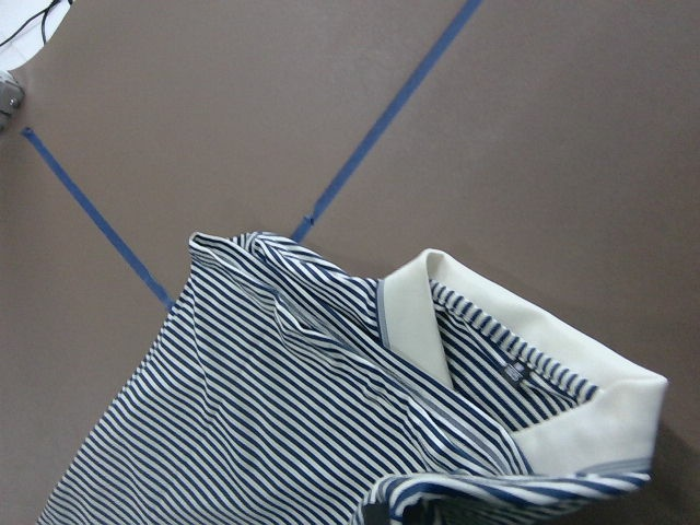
From the lens, the surface at <593, 336> is about 11.3 inches away.
A string stretched from the surface at <298, 480> to the surface at <534, 163> would measure 10.1 inches.
The surface at <534, 163> sits 12.5 inches from the camera.
The real-world distance between the surface at <24, 463> and the surface at <628, 218> is approximately 20.2 inches.
Between the surface at <181, 427> and the surface at <628, 218>, the one that comes first in depth is the surface at <628, 218>.
From the camera's viewpoint, the closer of the surface at <494, 448> and the surface at <298, 480> is the surface at <494, 448>.
distance from the surface at <494, 448> to the surface at <593, 336> is roughly 3.3 inches
